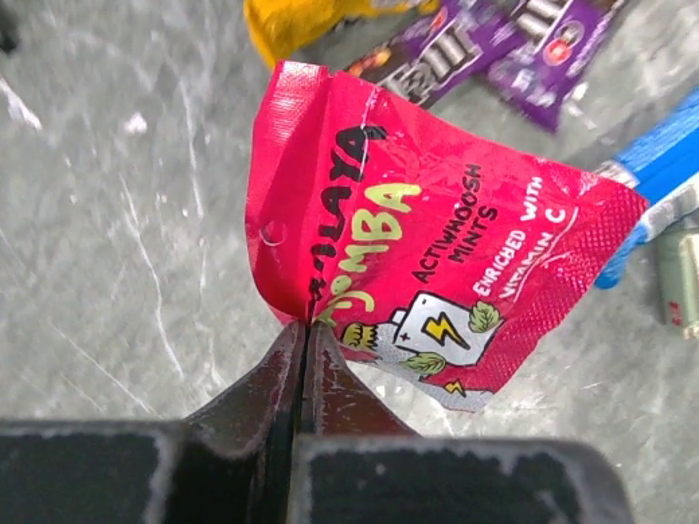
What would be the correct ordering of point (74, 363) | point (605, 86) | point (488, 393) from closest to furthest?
point (488, 393) → point (605, 86) → point (74, 363)

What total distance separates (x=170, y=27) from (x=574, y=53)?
22.9cm

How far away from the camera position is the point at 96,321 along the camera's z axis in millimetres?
334

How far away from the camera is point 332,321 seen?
14.3 cm

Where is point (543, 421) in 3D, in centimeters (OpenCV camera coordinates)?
(11.5, 9.5, 31.3)

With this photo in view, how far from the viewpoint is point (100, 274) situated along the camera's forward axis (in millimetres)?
331

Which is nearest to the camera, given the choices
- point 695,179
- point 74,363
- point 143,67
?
point 695,179

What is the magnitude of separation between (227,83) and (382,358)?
8.84 inches

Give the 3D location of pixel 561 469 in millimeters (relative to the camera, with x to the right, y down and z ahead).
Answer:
(13, 13, 33)

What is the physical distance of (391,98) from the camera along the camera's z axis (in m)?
0.116

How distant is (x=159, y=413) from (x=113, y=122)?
0.612ft

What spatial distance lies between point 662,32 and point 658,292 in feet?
0.464

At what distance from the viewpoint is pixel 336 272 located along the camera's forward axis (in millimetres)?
131

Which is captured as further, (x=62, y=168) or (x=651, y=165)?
(x=62, y=168)

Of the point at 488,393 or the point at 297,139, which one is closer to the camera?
the point at 297,139

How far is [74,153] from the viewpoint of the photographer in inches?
12.81

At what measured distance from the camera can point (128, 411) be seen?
0.338 metres

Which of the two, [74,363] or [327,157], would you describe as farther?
[74,363]

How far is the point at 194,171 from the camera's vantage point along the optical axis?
31.9 cm

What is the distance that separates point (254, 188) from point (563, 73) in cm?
21.3

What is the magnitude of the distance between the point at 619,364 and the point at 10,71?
1.352 ft

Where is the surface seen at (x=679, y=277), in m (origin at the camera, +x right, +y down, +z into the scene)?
(0.169, 0.008, 0.272)

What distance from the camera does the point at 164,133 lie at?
1.046 ft
